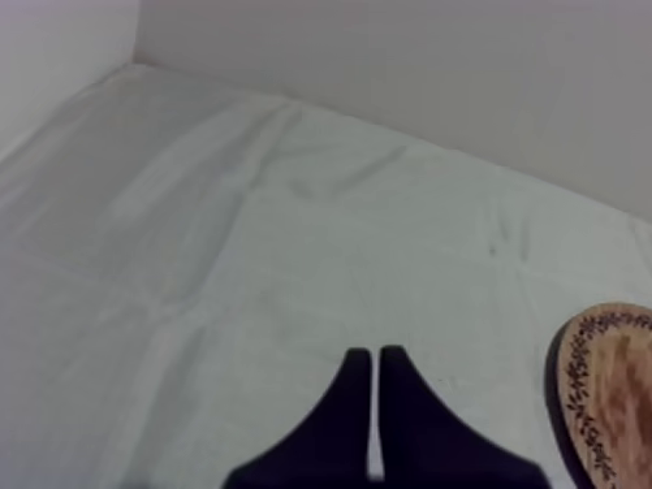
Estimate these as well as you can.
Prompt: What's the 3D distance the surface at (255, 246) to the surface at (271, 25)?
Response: Around 357 mm.

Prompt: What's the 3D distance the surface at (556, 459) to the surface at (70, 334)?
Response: Around 348 mm.

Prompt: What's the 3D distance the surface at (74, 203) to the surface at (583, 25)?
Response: Around 621 mm.

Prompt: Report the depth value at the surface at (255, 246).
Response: Around 430 mm.

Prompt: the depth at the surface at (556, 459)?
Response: Around 299 mm.

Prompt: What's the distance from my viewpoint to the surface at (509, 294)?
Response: Around 439 mm.

